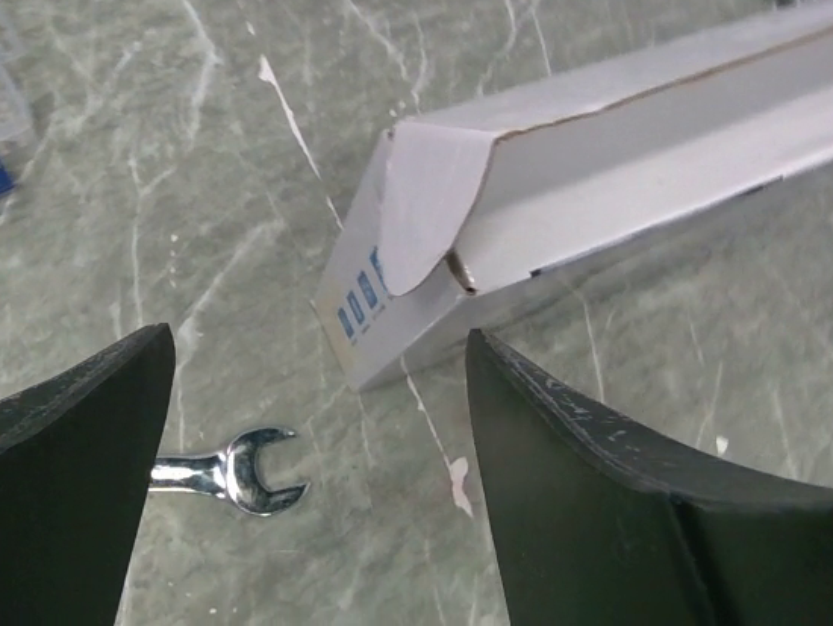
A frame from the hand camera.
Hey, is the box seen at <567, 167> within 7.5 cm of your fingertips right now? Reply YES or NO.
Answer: NO.
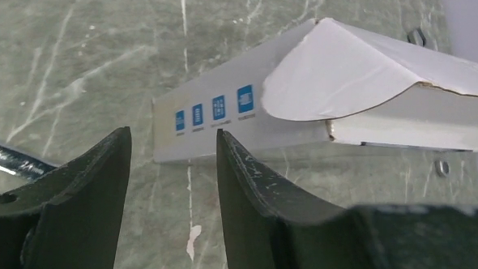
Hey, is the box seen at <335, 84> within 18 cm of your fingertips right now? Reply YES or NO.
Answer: YES.
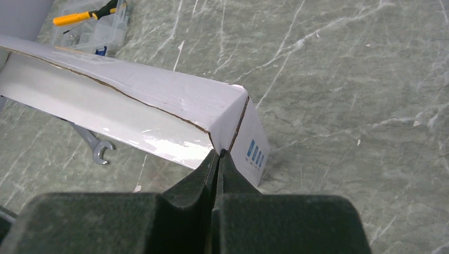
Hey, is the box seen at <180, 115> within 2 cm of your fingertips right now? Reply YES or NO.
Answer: NO.
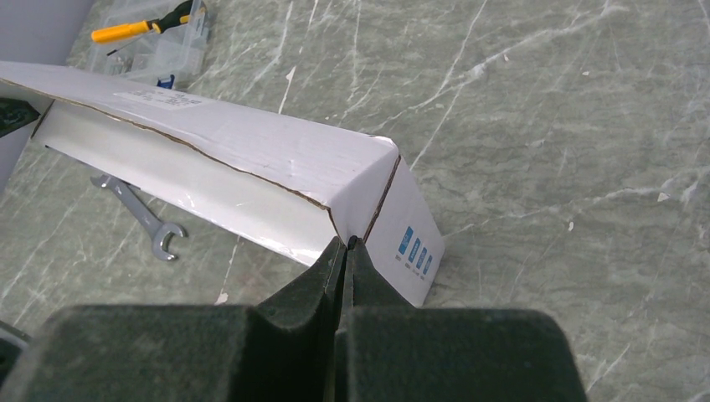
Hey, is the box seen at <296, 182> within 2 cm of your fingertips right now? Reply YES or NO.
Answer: NO.
